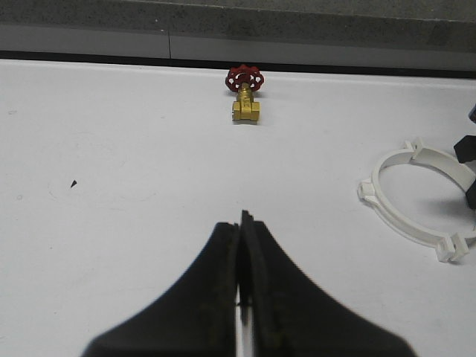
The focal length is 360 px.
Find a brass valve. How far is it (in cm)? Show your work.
Location: (245, 79)
Endpoints: (243, 120), (245, 65)
Size in the image = √((245 - 243)² + (120 - 65)²) = 55 px
Physical size ≈ 7.4 cm
Depth = focal length · physical size / size in the image = 360 · 7.4 / 55 = 48.4 cm
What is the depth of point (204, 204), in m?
0.38
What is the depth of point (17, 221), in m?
0.35
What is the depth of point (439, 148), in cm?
46.9
